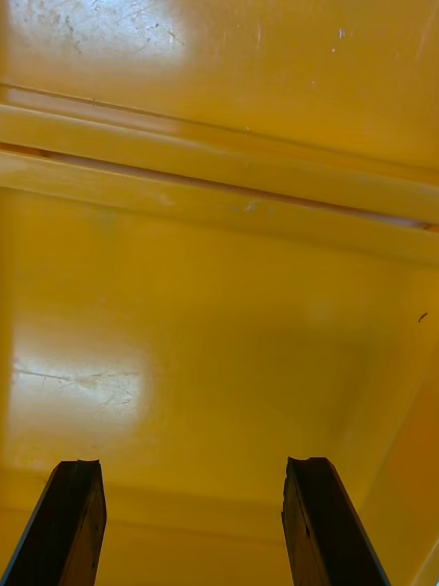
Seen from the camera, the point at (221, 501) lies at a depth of 32.5 cm.
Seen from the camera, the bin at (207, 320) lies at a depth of 26.2 cm.
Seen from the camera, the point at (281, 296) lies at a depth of 25.8 cm.
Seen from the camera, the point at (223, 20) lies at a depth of 19.6 cm.
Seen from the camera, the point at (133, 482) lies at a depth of 31.3 cm.
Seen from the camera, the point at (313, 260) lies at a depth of 25.0 cm.
